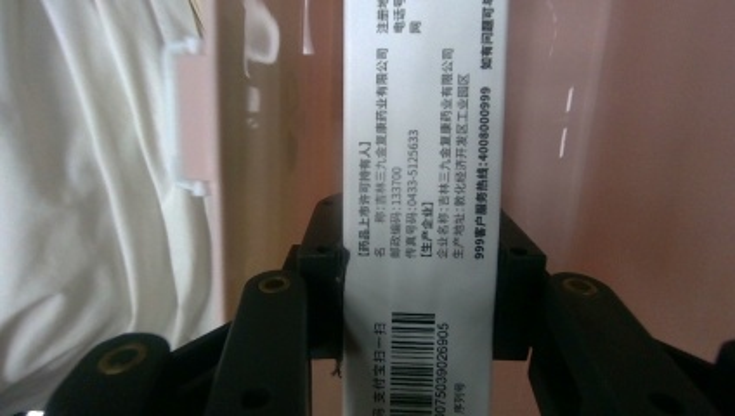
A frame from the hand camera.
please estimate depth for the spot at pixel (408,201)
7.4 cm, roughly.
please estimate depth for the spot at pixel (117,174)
22.6 cm, roughly.
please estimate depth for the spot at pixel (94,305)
23.7 cm, roughly.
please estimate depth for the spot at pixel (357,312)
7.8 cm, roughly.
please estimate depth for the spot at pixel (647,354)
5.5 cm, roughly.
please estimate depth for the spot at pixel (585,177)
20.7 cm, roughly.
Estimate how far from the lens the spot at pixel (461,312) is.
Approximately 7.7 cm.
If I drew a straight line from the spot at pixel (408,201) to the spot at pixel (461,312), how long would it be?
Around 2.5 cm.
